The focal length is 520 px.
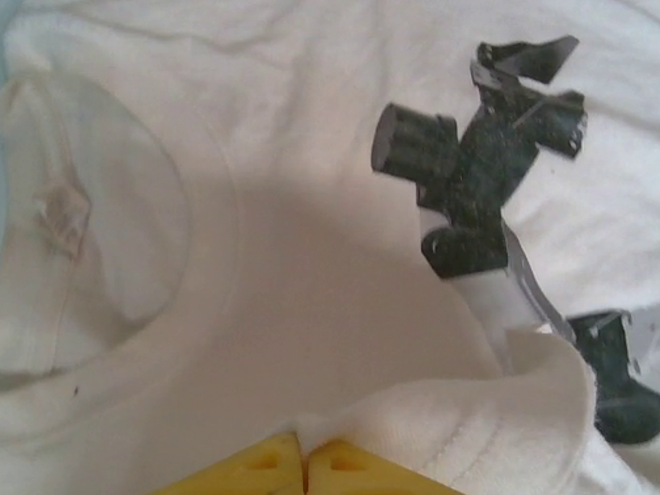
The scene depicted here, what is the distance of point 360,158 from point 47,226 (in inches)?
5.89

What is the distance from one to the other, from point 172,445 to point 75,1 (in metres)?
0.221

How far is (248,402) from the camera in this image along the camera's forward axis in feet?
0.727

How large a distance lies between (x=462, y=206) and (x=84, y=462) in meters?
0.207

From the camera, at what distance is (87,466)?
0.673 ft

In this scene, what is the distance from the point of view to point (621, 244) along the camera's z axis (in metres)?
0.266

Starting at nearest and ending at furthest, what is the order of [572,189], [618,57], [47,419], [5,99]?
[47,419] → [5,99] → [572,189] → [618,57]

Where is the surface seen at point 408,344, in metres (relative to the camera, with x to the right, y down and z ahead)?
(0.036, 0.045, 0.238)

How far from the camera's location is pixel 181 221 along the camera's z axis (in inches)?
9.33

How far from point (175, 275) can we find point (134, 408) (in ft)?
0.199

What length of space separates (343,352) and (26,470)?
0.143 meters

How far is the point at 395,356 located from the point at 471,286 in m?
0.050

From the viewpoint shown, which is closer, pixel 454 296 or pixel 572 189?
pixel 454 296

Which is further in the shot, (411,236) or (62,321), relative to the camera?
(411,236)

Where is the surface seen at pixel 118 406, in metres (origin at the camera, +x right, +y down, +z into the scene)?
(-0.091, 0.068, 0.213)

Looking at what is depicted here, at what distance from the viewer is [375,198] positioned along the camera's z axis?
25.4 cm

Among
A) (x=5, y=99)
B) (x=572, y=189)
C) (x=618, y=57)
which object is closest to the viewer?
(x=5, y=99)

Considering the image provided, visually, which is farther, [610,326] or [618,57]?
[618,57]

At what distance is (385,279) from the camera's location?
0.802 ft

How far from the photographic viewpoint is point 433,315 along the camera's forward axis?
24.3 cm

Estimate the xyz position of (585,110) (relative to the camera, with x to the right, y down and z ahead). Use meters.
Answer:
(0.133, -0.071, 0.282)

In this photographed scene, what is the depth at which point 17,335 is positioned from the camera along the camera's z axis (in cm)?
21.4

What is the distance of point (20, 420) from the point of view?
8.10 inches
